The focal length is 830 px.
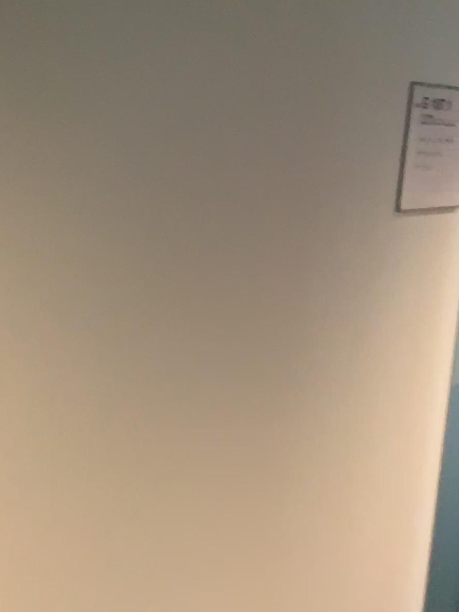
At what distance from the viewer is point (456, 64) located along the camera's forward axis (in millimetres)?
1407

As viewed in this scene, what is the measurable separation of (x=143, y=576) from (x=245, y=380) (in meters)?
0.30

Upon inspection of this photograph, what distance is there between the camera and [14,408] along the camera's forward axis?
926mm

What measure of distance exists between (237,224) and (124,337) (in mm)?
229

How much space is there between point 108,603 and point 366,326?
0.61 meters

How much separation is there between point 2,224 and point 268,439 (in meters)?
0.58

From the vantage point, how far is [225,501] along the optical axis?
124 cm

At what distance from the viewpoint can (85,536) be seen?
3.42ft

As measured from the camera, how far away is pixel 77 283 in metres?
0.95

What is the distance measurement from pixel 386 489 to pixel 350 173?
2.07 ft

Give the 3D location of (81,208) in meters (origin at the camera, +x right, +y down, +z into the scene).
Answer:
(-0.17, -0.11, 0.93)

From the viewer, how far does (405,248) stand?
145 centimetres

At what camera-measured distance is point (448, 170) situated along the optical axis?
1.46 m

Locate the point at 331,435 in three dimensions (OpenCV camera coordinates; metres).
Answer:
(0.17, 0.22, 1.39)

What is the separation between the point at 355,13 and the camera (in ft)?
3.97

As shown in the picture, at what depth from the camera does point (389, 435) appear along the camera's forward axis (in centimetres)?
154

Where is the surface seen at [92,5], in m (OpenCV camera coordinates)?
(-0.15, -0.32, 0.88)

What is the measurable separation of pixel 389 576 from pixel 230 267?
849 millimetres
